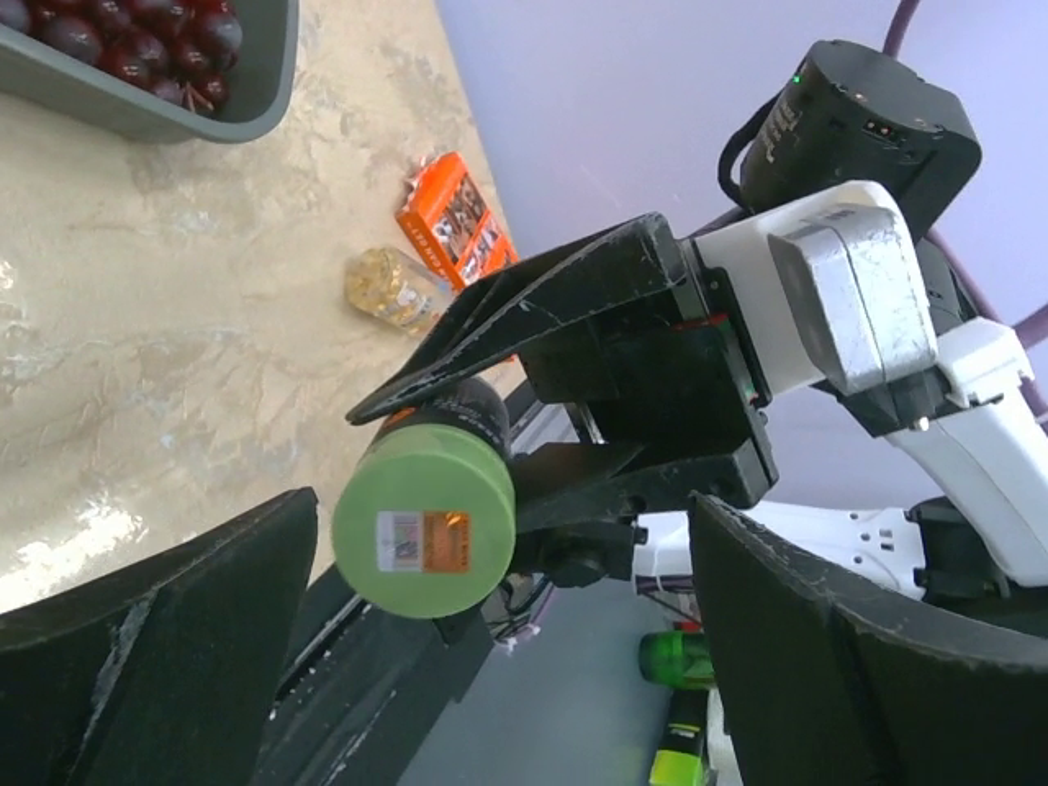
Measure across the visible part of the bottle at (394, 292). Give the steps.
Actual span ≈ 4.8 cm
Edges: (381, 318), (412, 260)
Span in the image = √((412 - 381)² + (318 - 260)²) = 66 px
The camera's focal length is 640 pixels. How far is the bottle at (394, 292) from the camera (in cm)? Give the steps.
Distance from the camera = focal length · actual span / span in the image = 640 · 4.8 / 66 = 46.5 cm
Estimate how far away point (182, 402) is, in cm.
34.4
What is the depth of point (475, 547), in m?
0.17
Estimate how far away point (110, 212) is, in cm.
32.3
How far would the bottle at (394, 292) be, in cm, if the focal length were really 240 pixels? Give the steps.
Distance from the camera = focal length · actual span / span in the image = 240 · 4.8 / 66 = 17.5 cm
